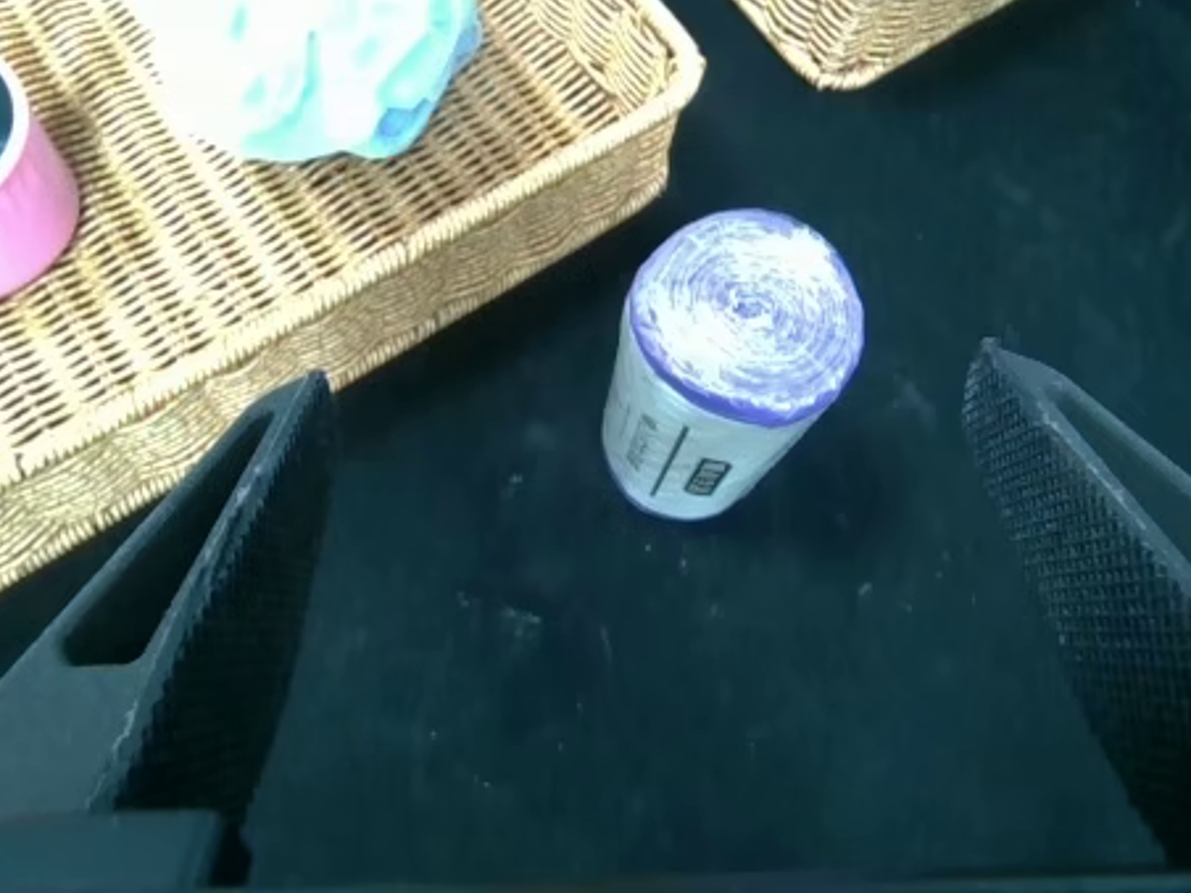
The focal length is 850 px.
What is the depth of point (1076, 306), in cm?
37.5
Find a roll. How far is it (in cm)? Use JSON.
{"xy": [741, 312], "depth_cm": 23.1}
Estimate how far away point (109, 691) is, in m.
0.072
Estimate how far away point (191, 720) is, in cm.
7.8
